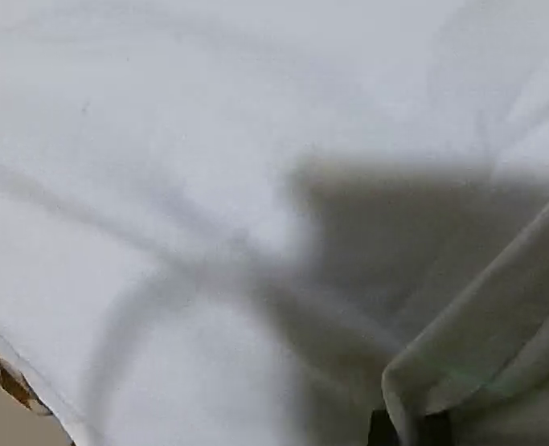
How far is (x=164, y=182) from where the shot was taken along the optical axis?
161 millimetres

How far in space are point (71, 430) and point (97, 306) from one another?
0.051 m

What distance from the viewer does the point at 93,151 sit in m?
0.174

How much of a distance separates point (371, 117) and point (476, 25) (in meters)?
0.043

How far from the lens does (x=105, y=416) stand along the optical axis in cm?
16.0

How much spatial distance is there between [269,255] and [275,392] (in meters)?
0.040

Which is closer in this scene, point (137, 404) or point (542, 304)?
point (542, 304)

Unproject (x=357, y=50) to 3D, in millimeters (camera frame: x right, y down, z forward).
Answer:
(23, -54, 144)

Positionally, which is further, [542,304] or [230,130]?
[230,130]

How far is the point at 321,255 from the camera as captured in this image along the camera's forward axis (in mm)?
139

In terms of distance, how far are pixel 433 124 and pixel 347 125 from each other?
2.5 cm

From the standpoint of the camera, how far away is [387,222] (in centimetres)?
13.3

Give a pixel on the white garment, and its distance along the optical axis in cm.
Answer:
[272, 71], 15.4 cm

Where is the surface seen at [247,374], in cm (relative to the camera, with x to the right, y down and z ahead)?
(-0.9, 4.4, 13.9)

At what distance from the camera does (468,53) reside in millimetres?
131

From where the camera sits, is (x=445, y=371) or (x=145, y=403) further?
(x=145, y=403)

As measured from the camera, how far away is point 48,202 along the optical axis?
0.181 metres

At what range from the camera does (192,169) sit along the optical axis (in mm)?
158
